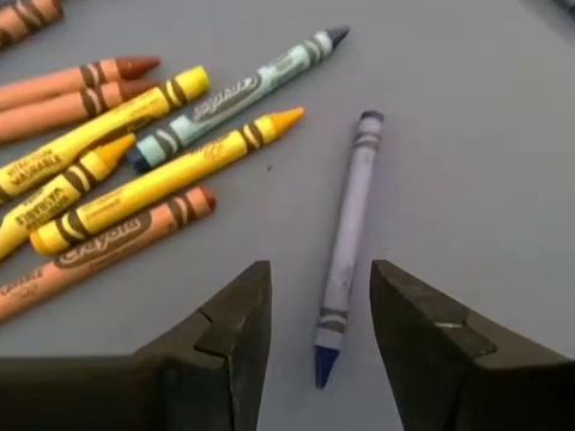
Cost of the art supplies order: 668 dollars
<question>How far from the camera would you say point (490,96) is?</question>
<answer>approximately 0.151 m</answer>
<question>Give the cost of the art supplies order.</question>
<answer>668 dollars</answer>
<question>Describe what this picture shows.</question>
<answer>A black gripper is open over a gray surface with a blue-tipped crayon between its fingers, and more yellow, orange-brown and blue-green crayons lie to the left.</answer>
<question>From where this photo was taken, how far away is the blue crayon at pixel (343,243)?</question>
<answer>approximately 0.123 m</answer>
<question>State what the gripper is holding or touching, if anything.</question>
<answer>It doesn't appear to be holding anything, though a blue-tipped crayon lies between its open fingers.</answer>
